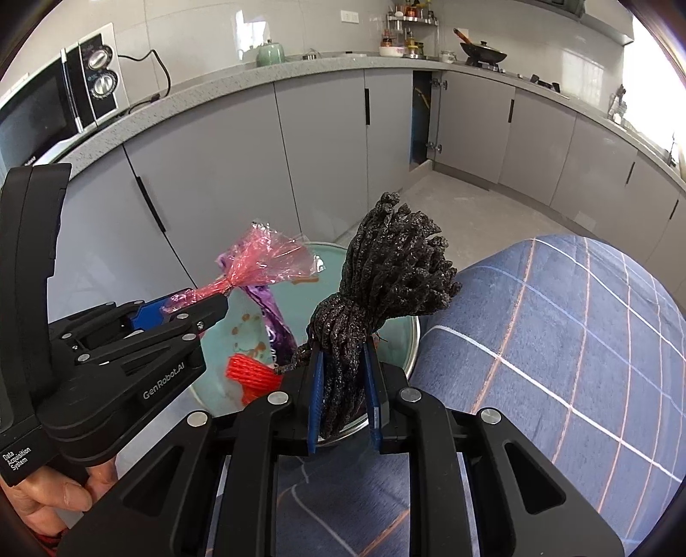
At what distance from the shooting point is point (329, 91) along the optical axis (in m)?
0.655

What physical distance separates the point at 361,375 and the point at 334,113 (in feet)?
2.779

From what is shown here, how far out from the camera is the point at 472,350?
0.178 meters

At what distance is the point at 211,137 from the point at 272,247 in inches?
18.76

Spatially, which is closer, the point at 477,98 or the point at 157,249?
the point at 157,249

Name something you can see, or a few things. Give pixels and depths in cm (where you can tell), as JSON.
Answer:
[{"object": "blue checked cushion", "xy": [557, 342], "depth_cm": 17.3}, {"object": "microwave", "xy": [55, 102]}]

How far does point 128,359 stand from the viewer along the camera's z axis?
7.9 centimetres

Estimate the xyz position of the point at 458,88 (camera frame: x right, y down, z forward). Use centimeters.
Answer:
(69.6, -112.6, 112.5)

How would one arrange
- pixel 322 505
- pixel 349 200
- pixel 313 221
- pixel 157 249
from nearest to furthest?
pixel 322 505 → pixel 157 249 → pixel 313 221 → pixel 349 200

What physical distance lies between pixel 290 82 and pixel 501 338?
2.376ft

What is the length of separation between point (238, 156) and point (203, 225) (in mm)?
192

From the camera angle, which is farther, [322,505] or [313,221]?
[313,221]

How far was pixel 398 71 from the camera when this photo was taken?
0.826 metres

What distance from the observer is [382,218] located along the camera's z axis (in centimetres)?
11.0

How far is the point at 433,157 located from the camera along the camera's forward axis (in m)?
1.579

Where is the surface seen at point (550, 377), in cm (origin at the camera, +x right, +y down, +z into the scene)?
(17.3, 7.9, 15.5)

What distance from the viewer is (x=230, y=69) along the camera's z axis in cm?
81.0

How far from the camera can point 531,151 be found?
109.2 cm
